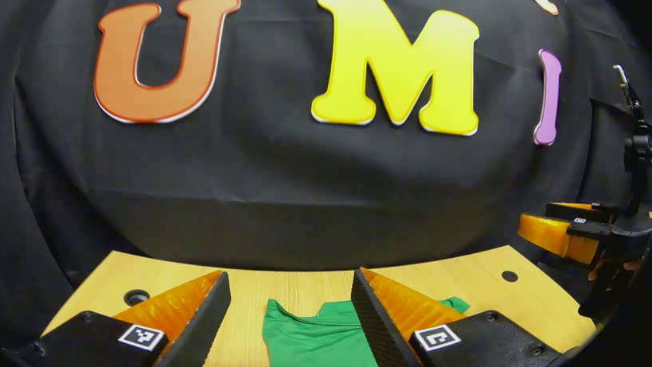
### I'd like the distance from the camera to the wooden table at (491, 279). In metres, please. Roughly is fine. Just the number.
0.49

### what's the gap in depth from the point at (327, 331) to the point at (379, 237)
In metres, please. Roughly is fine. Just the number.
0.16

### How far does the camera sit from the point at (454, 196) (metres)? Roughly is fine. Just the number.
0.49

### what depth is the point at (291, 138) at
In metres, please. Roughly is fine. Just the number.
0.40

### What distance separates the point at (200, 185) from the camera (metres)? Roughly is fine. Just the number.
0.40

